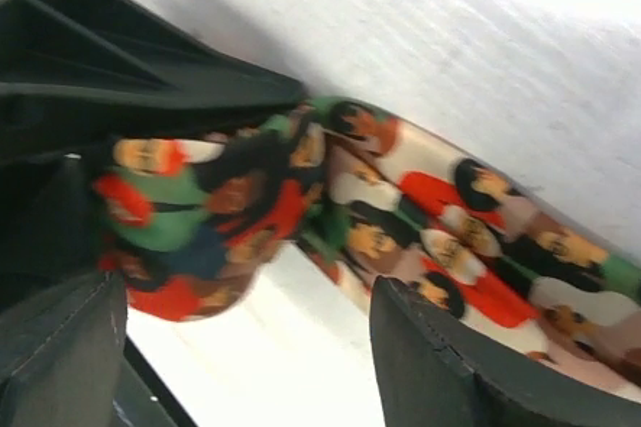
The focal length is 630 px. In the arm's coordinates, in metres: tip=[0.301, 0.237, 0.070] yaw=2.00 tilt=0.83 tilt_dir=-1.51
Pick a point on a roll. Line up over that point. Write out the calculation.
Roll: at (207, 219)
Going straight down, the gripper lands at: (362, 212)
Gap right in the picture ≈ -0.014 m
Gap up in the picture ≈ 0.012 m
Picture right, in the arm's axes = (cos(yaw), sin(yaw)) = (cos(2.00), sin(2.00)) = (-0.416, 0.909)
Picture up, in the arm's axes = (-sin(yaw), cos(yaw)) = (-0.909, -0.416)
Move = gap right × picture right + gap up × picture up = -0.014 × (-0.416, 0.909) + 0.012 × (-0.909, -0.416) = (-0.005, -0.018) m
New position = tip + move = (0.301, 0.237) + (-0.005, -0.018) = (0.296, 0.219) m
Length of the move = √((-0.005)² + (-0.018)²) = 0.019 m
Lined up to begin with (within 0.02 m)? 0.019 < 0.02, so yes
